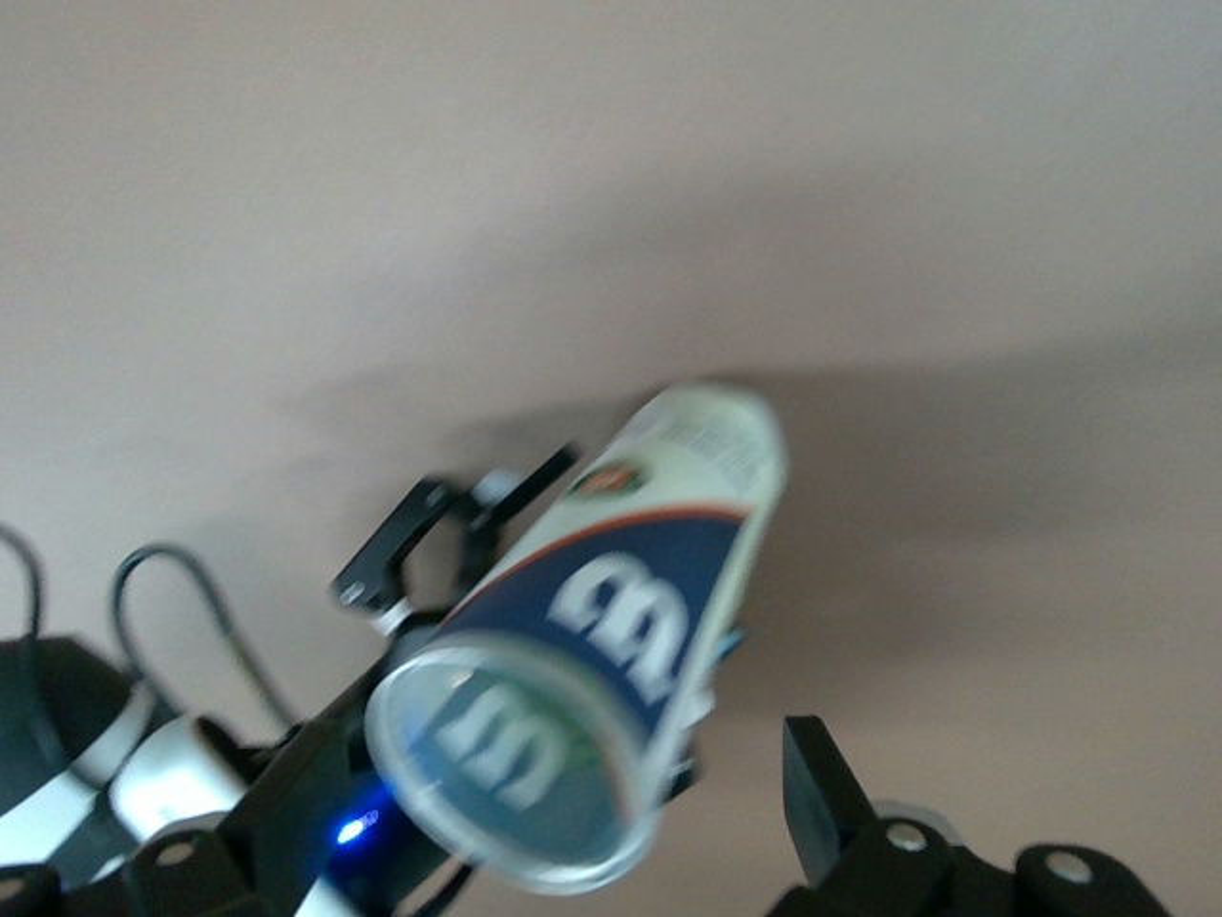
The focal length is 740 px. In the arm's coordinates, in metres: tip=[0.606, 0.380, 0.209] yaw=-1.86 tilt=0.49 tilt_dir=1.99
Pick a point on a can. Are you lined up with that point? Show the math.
Can: pixel (527, 734)
Where the gripper would land: (571, 722)
Gap right in the picture ≈ -0.020 m
Gap up in the picture ≈ -0.024 m
Picture right, in the arm's axes = (cos(yaw), sin(yaw)) = (cos(-1.86), sin(-1.86)) = (-0.285, -0.958)
Picture up, in the arm's axes = (-sin(yaw), cos(yaw)) = (0.958, -0.285)
Move = gap right × picture right + gap up × picture up = -0.020 × (-0.285, -0.958) + (-0.024) × (0.958, -0.285) = (-0.017, 0.026) m
Target = tip + move = (0.606, 0.380) + (-0.017, 0.026) = (0.589, 0.406) m
Distance to move = √((-0.017)² + 0.026²) = 0.031 m
Lined up (within 0.02 m)? 0.031 ≥ 0.02, so no
